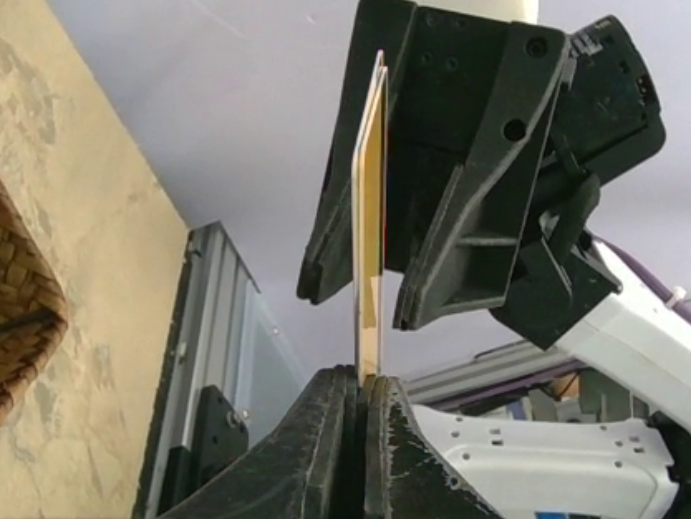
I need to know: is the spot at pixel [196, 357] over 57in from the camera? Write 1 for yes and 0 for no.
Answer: 0
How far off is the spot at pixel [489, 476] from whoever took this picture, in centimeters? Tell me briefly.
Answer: Seen from the camera, the spot at pixel [489, 476] lies at a depth of 46.5cm.
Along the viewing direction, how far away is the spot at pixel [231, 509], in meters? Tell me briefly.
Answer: Relative to the camera, the spot at pixel [231, 509] sits at a depth of 0.077m.
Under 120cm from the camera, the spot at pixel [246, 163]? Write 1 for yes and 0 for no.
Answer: 1
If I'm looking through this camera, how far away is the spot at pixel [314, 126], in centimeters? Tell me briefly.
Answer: From the lens, the spot at pixel [314, 126] is about 65.7cm away.
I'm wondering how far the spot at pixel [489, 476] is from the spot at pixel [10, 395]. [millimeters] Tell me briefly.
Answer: The spot at pixel [10, 395] and the spot at pixel [489, 476] are 313mm apart.
